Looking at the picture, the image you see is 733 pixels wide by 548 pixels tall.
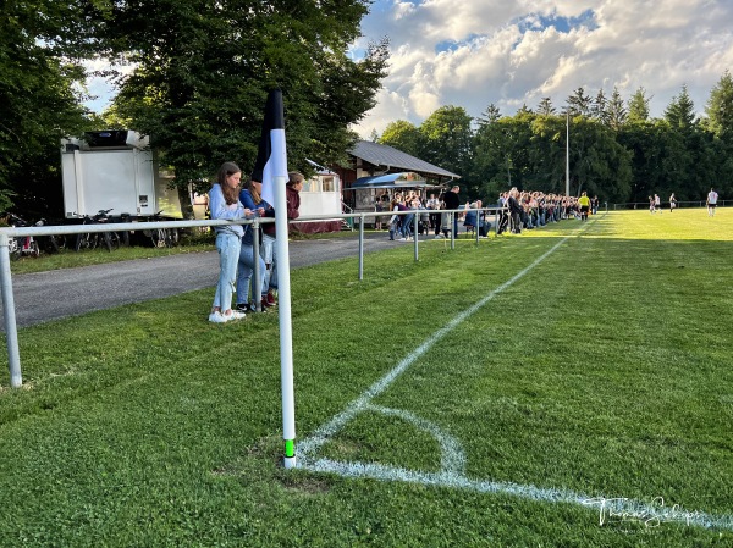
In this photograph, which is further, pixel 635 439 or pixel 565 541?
pixel 635 439

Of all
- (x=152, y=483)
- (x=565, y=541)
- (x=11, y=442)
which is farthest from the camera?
(x=11, y=442)

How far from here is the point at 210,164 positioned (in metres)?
18.7

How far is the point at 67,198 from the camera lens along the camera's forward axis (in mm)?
18203

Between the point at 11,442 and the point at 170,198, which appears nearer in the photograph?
the point at 11,442

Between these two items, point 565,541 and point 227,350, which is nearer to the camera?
point 565,541

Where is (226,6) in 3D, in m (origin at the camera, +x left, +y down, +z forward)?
(4.78, -9.15, 18.61)

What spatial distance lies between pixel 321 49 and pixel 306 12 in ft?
7.37

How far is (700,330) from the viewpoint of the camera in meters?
5.40

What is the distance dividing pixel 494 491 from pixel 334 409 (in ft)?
4.35

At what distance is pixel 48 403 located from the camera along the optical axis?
3.81 m

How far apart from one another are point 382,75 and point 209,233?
11538 mm

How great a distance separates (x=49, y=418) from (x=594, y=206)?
67.3m

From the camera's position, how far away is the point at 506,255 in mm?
13133

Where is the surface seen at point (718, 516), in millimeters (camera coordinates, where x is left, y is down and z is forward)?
(-1482, 1022, 2289)

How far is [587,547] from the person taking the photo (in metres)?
2.12

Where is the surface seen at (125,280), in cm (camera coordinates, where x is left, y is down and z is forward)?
(470, 12, 1061)

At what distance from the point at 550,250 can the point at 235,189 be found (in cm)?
1008

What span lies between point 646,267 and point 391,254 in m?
6.06

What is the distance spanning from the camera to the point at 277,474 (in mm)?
2719

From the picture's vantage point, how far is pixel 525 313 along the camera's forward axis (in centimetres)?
642

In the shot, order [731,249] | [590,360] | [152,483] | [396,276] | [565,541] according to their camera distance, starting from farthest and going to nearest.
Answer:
[731,249]
[396,276]
[590,360]
[152,483]
[565,541]

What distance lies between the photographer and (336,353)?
4898 mm
